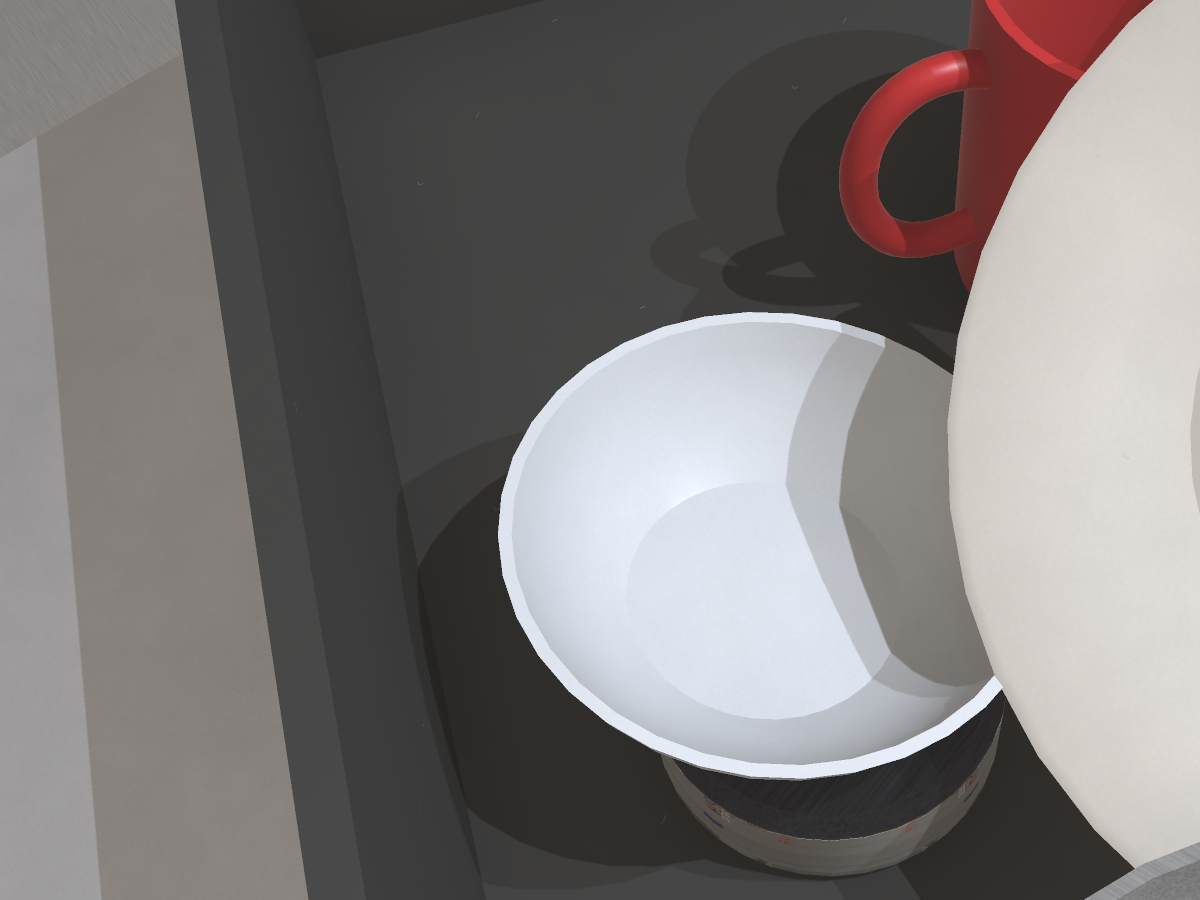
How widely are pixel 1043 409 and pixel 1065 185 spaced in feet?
0.156

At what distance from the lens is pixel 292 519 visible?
1.007ft

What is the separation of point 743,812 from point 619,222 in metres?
0.203

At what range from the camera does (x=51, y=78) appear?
1.911 metres

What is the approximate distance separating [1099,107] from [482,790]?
220 mm

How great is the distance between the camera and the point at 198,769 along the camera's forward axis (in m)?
0.471

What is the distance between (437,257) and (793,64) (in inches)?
5.06

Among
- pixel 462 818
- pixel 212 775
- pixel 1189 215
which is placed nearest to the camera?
pixel 1189 215

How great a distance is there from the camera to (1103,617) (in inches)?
14.82

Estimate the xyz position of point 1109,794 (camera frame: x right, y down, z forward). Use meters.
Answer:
(0.102, 0.069, 0.363)

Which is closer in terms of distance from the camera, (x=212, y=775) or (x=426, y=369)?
(x=212, y=775)

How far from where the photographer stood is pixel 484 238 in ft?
1.795

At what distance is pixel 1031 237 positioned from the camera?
386 mm

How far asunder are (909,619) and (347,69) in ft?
0.920

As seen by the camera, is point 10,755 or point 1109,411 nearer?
point 1109,411

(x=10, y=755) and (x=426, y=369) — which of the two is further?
(x=426, y=369)

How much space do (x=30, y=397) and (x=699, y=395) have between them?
0.711 ft

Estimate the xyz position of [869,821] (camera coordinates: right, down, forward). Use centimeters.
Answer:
(6.0, 8.3, 40.6)

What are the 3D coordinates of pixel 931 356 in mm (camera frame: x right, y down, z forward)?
(93, -26, 507)

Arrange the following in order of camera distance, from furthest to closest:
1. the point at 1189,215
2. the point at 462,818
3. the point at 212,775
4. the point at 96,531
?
the point at 96,531, the point at 212,775, the point at 462,818, the point at 1189,215

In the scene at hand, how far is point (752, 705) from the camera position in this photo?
16.17 inches

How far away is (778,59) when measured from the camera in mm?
571

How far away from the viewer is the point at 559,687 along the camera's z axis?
468mm
